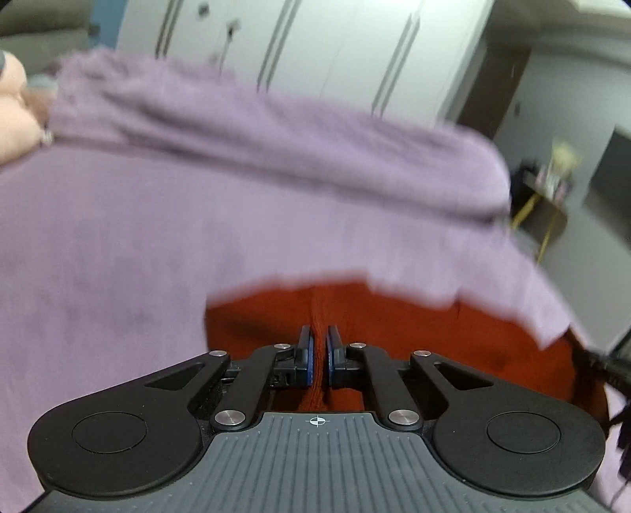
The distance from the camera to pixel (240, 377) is 7.9 cm.
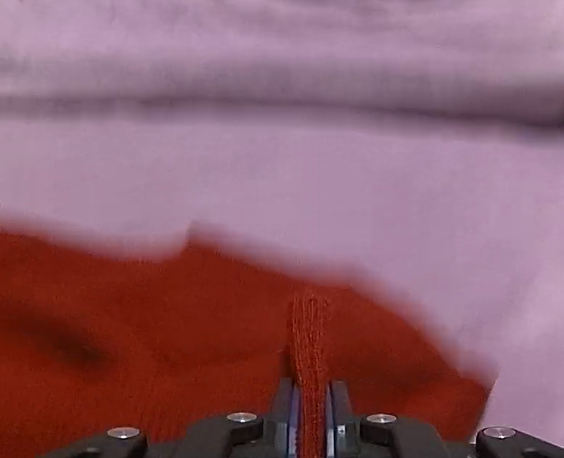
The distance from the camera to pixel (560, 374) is 26.0 cm.
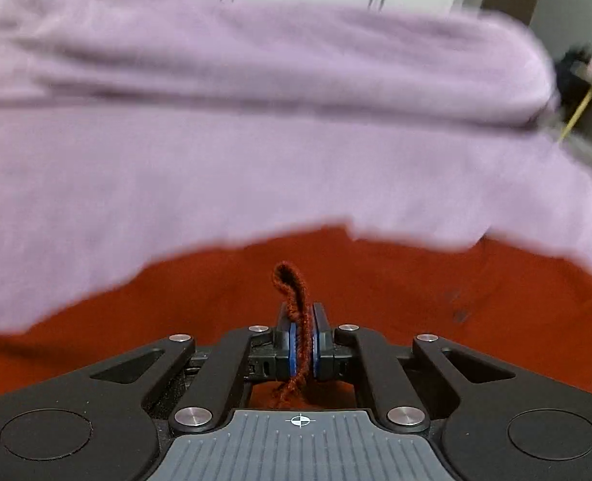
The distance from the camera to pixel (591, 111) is 164.0 cm.
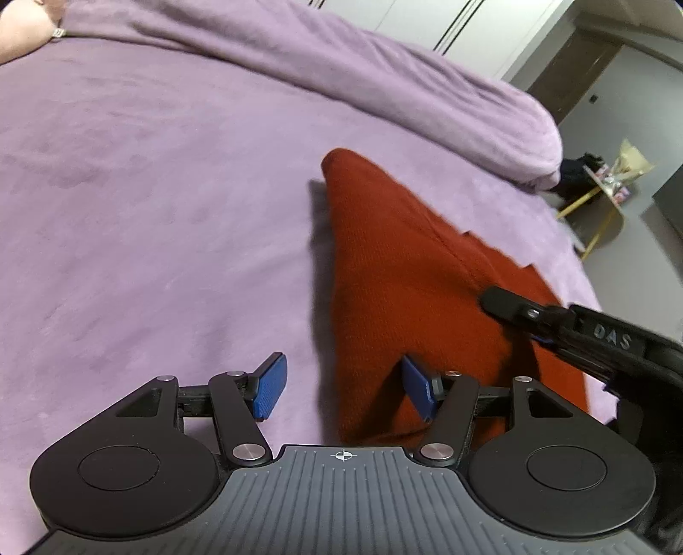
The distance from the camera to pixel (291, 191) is 30.3 cm.
